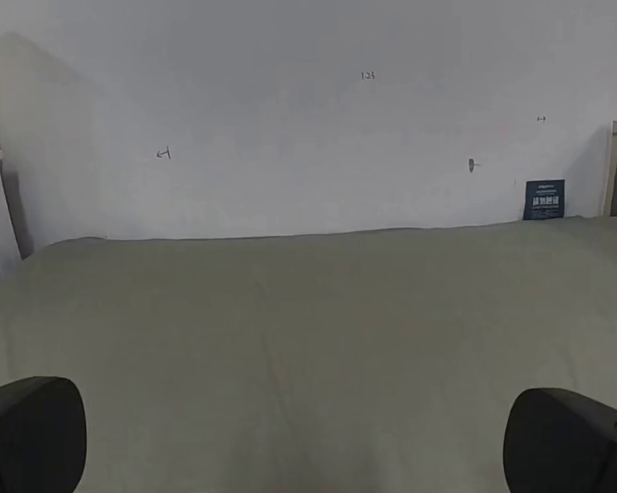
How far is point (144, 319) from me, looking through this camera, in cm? 68.8 centimeters
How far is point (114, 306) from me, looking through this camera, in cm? 72.8 centimeters
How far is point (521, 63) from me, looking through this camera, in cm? 98.2 centimeters
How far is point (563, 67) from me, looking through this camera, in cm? 97.8 centimeters
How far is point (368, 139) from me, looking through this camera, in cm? 108.0 centimeters
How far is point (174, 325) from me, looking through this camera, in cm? 67.0 centimeters
